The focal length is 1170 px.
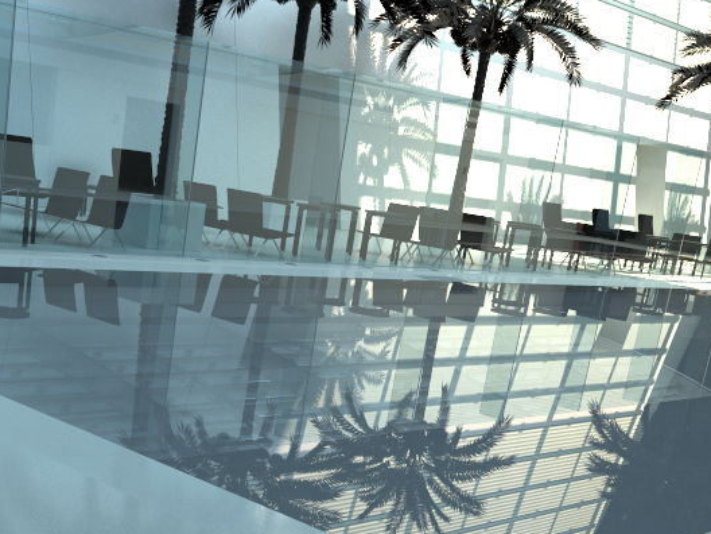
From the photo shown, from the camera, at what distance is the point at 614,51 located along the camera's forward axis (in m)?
36.9

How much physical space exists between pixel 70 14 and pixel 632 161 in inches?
527

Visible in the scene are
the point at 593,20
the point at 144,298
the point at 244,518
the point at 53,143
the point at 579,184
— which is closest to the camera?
the point at 244,518

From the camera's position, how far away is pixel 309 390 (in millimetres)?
7982

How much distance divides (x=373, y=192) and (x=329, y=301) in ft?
16.6

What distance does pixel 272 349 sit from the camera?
9439 millimetres

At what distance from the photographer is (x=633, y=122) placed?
37738 mm

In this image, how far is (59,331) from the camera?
28.9ft

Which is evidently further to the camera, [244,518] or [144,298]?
[144,298]

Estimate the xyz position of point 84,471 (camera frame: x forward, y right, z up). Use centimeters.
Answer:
(513, -121, -90)

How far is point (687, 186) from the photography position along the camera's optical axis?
25952 mm

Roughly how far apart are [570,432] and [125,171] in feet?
26.6

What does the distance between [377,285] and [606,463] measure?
9028 millimetres

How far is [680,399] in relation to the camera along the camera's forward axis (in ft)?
33.0

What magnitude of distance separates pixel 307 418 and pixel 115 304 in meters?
4.09

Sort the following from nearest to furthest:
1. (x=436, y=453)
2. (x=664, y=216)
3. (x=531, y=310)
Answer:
(x=436, y=453) < (x=531, y=310) < (x=664, y=216)

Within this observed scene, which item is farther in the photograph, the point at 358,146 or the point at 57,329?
the point at 358,146

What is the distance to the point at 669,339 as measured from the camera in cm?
1469

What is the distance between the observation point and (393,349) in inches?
411

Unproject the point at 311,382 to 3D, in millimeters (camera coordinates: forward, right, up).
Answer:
(8300, -303, -802)

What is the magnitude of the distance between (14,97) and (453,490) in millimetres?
8880

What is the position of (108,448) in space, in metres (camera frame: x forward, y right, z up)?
(5.66, -1.21, -0.87)
